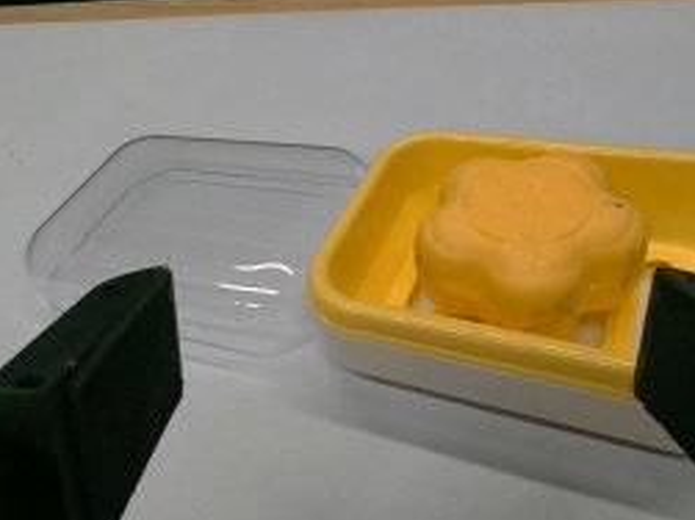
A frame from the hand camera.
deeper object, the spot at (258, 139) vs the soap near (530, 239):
the spot at (258, 139)
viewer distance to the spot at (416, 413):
18.1 cm
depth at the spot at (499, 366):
15.3 cm
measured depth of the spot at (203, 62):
38.9 cm
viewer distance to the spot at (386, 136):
29.1 cm
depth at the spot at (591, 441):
16.5 cm
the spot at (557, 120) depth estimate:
27.6 cm
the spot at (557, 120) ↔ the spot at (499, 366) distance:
16.4 cm
